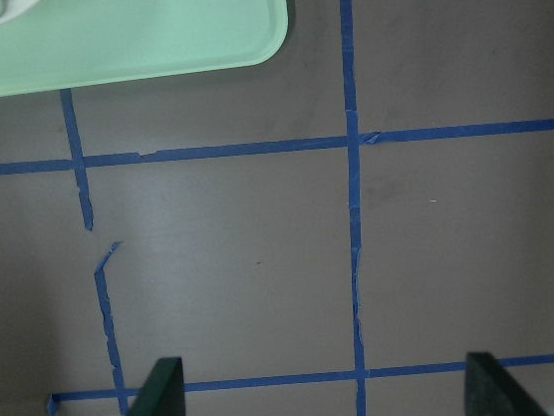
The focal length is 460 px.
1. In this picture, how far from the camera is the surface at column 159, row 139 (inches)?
around 15.9 in
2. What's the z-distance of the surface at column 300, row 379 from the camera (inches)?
around 18.7 in
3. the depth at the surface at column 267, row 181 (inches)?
around 16.4 in
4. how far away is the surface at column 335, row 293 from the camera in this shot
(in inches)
around 17.6 in
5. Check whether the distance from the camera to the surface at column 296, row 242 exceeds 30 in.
no
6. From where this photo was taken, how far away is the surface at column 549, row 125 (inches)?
around 15.9 in
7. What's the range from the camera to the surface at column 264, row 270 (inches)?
around 17.3 in
